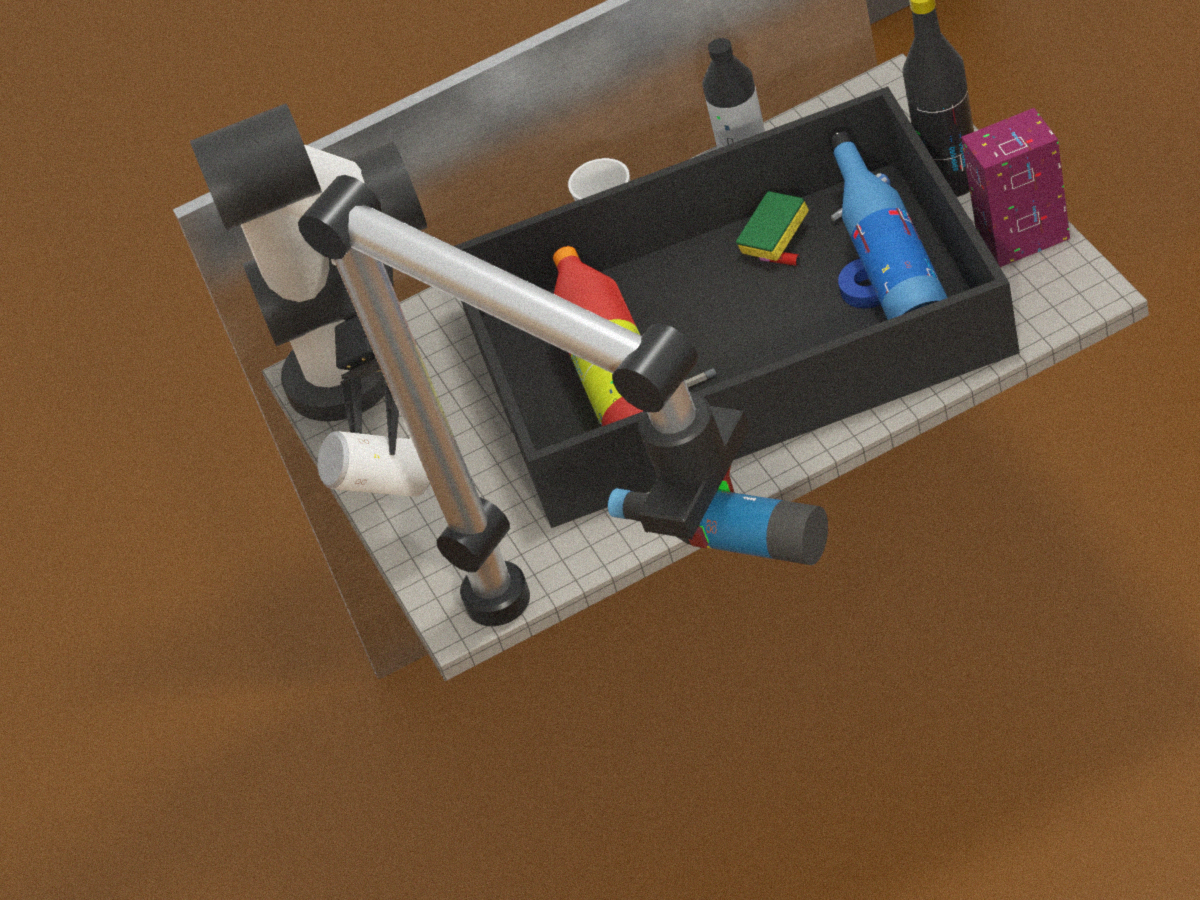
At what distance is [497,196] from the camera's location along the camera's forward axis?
150.67 inches

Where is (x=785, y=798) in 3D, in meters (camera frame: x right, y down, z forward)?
(0.261, 0.491, 4.011)

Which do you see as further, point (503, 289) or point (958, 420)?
point (958, 420)

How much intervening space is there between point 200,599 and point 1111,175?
1.64m

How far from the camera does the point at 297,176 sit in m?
3.22

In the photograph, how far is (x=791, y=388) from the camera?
3.35 m

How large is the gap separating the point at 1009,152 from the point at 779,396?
0.41 m

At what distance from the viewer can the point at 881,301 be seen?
3.45 metres

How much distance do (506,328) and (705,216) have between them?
29.3cm

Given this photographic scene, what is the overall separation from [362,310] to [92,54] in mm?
2742

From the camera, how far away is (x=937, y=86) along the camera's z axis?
3487mm

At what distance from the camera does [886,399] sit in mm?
3405

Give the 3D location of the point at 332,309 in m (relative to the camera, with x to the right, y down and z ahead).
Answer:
(-0.326, -0.171, 3.474)

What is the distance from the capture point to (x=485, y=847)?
4063mm

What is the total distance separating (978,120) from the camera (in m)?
4.87

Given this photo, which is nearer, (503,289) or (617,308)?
(503,289)

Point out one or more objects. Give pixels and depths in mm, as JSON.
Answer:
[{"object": "can", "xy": [371, 465], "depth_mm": 3252}, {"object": "bottle", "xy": [749, 525], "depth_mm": 2864}]
